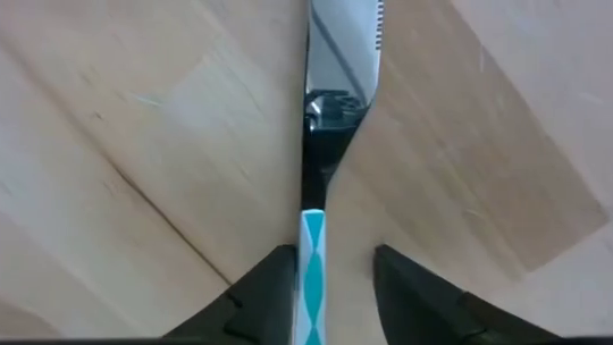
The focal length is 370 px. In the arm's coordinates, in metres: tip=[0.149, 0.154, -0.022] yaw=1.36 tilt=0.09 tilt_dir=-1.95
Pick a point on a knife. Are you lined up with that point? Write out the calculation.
Knife: at (346, 20)
Spot straight below the gripper: (342, 264)
Gap right in the image ≈ 0.000 m
Gap up in the image ≈ 0.064 m
Image right, in the arm's axes = (cos(yaw), sin(yaw)) = (cos(1.36), sin(1.36)) = (0.209, 0.978)
Image up, in the arm's axes = (-sin(yaw), cos(yaw)) = (-0.978, 0.209)
Move = gap right × image right + gap up × image up = 0.000 × (0.209, 0.978) + 0.064 × (-0.978, 0.209) = (-0.063, 0.013) m
Target = tip + move = (0.149, 0.154) + (-0.063, 0.013) = (0.086, 0.167) m
Distance to move = √((-0.063)² + 0.013²) = 0.064 m
Lined up (within 0.02 m)? 0.064 ≥ 0.02, so no
